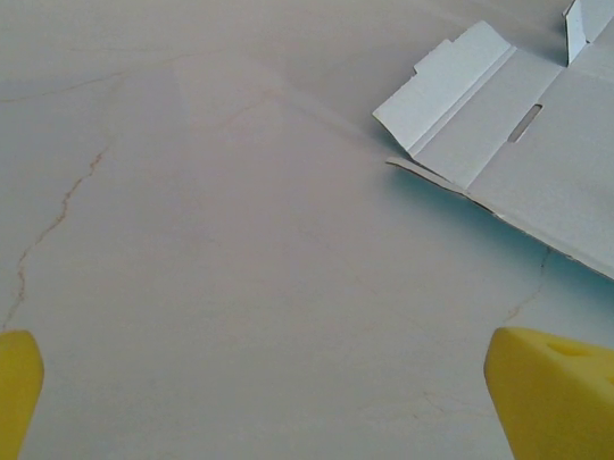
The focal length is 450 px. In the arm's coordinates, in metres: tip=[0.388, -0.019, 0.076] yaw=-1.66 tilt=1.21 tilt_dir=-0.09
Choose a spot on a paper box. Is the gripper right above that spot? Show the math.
Paper box: pixel (507, 127)
Where the gripper would land: (264, 434)
Gap right in the picture ≈ 0.128 m
Gap up in the picture ≈ 0.139 m
Picture right, in the arm's axes = (cos(yaw), sin(yaw)) = (cos(-1.66), sin(-1.66)) = (-0.089, -0.996)
Picture up, in the arm's axes = (-sin(yaw), cos(yaw)) = (0.996, -0.089)
Move = gap right * picture right + gap up * picture up = 0.128 * (-0.089, -0.996) + 0.139 * (0.996, -0.089) = (0.127, -0.140) m
New position = tip + move = (0.388, -0.019) + (0.127, -0.140) = (0.515, -0.159) m
Length of the move = sqrt(0.127^2 + (-0.140)^2) = 0.189 m
Lined up (within 0.02 m)? 0.189 >= 0.02, so no
